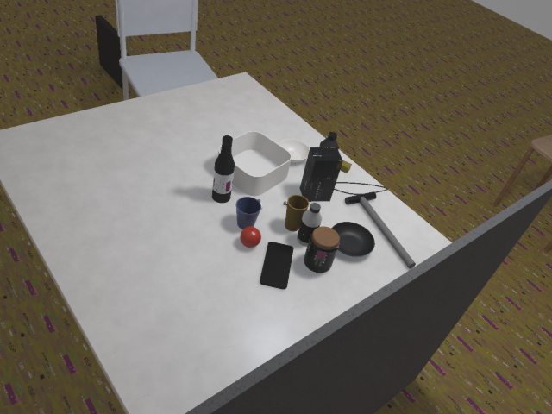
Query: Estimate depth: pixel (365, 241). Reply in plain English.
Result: About 1.51 m.
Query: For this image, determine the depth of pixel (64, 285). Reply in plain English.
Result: Approximately 1.24 m.
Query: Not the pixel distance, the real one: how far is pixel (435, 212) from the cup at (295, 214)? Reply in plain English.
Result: About 1.56 m apart.
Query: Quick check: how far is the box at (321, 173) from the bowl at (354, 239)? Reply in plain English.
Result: I'd say 0.23 m.
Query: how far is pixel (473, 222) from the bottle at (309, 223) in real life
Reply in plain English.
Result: approx 1.69 m
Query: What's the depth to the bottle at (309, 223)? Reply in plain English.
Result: Its depth is about 1.41 m.
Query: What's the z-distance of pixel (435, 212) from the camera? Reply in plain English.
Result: The camera is 2.76 m from pixel (435, 212).
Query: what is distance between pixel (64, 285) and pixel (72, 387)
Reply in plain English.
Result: I'd say 0.70 m.
